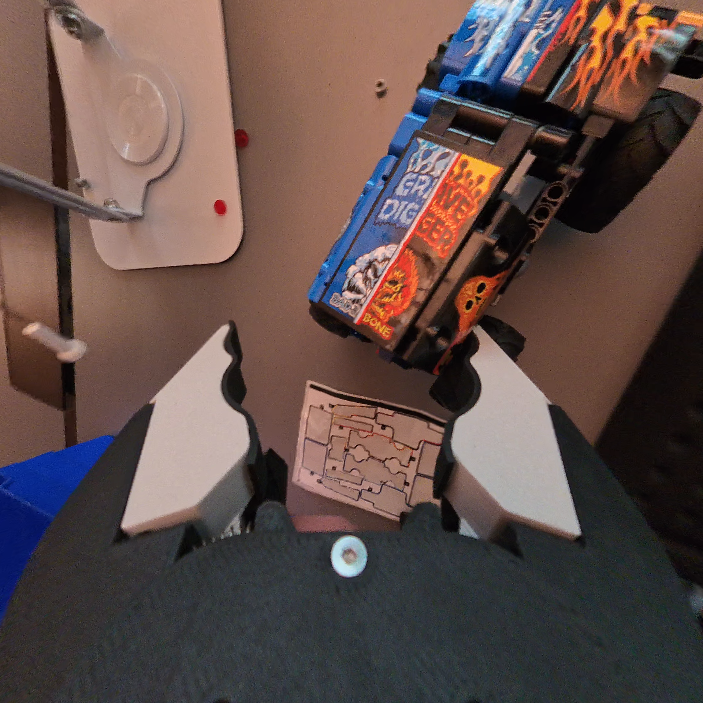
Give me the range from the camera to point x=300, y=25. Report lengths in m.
It's 0.201 m away.
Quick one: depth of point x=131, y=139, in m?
Point x=131, y=139 sits about 0.244 m away.
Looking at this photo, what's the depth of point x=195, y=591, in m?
I'd estimate 0.045 m.
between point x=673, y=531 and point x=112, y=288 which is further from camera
Point x=112, y=288 is farther.
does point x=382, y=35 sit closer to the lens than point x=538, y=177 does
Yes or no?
No.
